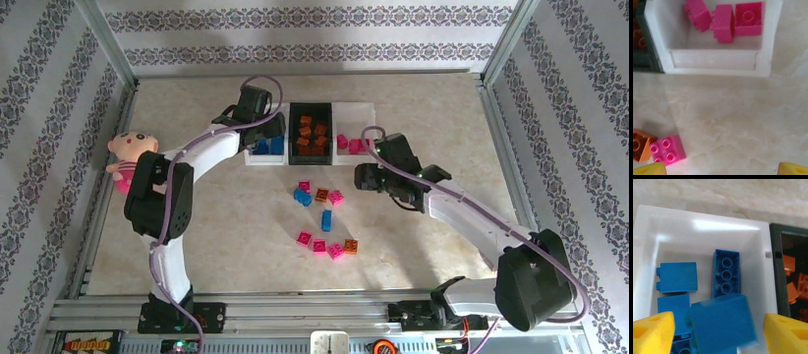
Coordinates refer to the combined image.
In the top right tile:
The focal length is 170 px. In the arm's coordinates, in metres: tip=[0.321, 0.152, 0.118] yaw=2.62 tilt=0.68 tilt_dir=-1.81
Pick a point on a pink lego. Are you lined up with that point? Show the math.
Pink lego: pixel (667, 150)
Where the gripper would land if lowered straight down: (742, 154)
Gap right in the picture ≈ -0.083 m
Gap up in the picture ≈ 0.006 m
Picture right, in the arm's axes = (cos(yaw), sin(yaw)) = (cos(2.62), sin(2.62)) = (-0.867, 0.498)
Picture up, in the arm's axes = (-sin(yaw), cos(yaw)) = (-0.498, -0.867)
Move = gap right × picture right + gap up × picture up = -0.083 × (-0.867, 0.498) + 0.006 × (-0.498, -0.867) = (0.069, -0.047) m
Goal = tip + move = (0.321, 0.152) + (0.069, -0.047) = (0.390, 0.105) m
Length of the move = √(0.069² + (-0.047)²) = 0.083 m
Lined up (within 0.02 m)? 0.083 ≥ 0.02, so no
